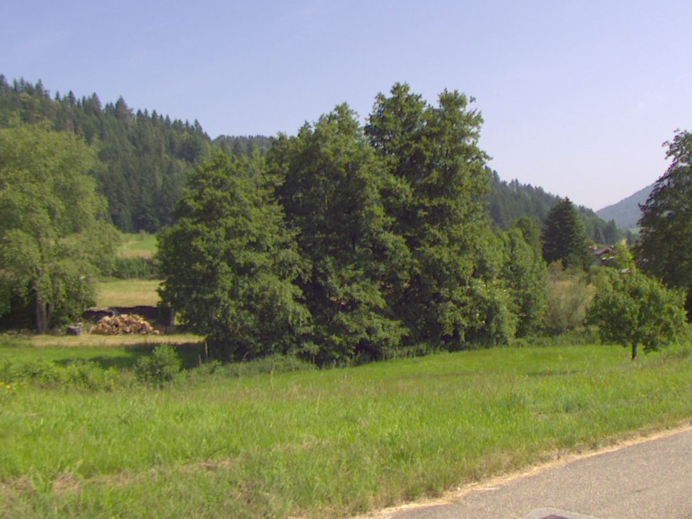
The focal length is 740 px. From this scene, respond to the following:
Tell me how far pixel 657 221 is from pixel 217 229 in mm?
39723

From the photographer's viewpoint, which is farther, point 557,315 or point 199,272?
point 557,315

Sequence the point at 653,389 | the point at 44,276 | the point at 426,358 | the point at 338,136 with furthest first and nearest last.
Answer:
1. the point at 44,276
2. the point at 338,136
3. the point at 426,358
4. the point at 653,389

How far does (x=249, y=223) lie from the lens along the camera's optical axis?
157 ft

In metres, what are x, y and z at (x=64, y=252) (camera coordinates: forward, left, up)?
(67.39, 26.11, 0.62)

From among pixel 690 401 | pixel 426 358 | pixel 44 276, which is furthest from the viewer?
pixel 44 276

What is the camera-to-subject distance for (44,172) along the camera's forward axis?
6595cm

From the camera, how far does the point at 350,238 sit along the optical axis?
52873 mm

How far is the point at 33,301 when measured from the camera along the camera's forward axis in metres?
68.9

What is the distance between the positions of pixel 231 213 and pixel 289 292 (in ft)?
22.3

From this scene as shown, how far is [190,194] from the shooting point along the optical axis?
158ft

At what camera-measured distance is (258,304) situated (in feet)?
158

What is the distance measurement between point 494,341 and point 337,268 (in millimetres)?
13062

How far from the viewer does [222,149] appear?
5019 centimetres

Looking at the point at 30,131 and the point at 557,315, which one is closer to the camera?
the point at 557,315

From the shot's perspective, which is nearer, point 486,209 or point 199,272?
point 199,272

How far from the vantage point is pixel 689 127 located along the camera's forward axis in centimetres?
6790

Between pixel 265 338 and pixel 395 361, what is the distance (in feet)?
30.0

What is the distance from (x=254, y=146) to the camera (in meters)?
51.3

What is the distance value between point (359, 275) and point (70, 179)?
32.1 m

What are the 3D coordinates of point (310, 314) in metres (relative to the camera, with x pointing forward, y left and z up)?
(50.20, 2.44, -3.63)

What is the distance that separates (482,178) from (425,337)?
12.8 m

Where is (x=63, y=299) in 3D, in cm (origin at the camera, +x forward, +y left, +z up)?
(6936, 2702, -369)
